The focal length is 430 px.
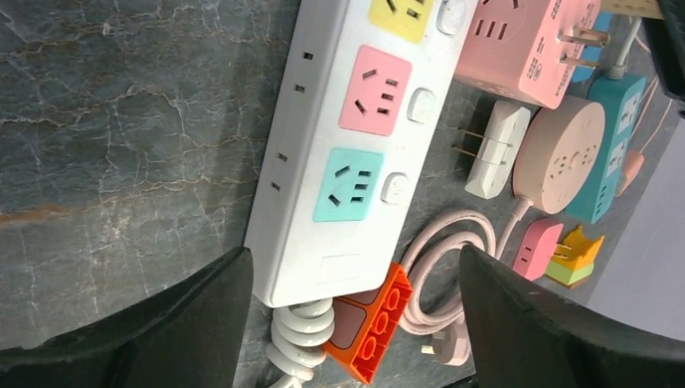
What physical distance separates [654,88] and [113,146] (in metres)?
0.60

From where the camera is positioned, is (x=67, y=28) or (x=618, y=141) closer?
(x=67, y=28)

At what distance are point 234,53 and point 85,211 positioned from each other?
0.08 metres

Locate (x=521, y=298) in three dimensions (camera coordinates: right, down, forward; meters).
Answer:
(0.040, 0.023, 0.093)

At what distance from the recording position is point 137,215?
168 millimetres

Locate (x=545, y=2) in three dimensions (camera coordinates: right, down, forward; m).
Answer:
(0.088, -0.083, 0.183)

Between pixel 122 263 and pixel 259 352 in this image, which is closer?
pixel 122 263

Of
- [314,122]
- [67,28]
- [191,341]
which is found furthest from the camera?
[314,122]

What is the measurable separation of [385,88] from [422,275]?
15.9cm

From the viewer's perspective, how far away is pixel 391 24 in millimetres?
171

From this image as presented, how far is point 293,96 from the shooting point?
0.573 ft

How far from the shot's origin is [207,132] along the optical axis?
17.3 cm

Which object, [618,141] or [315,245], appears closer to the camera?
[315,245]

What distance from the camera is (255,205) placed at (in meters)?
0.20

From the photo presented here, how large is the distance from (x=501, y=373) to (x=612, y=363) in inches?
1.94

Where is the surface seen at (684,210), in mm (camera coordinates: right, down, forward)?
(566, 27, 682)

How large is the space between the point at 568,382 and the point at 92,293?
167 mm

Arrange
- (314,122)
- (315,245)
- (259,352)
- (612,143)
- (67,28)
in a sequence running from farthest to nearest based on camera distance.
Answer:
(612,143) → (259,352) → (315,245) → (314,122) → (67,28)

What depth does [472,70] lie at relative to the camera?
0.685 ft

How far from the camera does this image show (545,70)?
0.20 metres

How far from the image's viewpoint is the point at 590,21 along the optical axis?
0.22m

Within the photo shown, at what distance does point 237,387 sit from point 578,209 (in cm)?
39.5

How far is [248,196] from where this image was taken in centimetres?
19.7
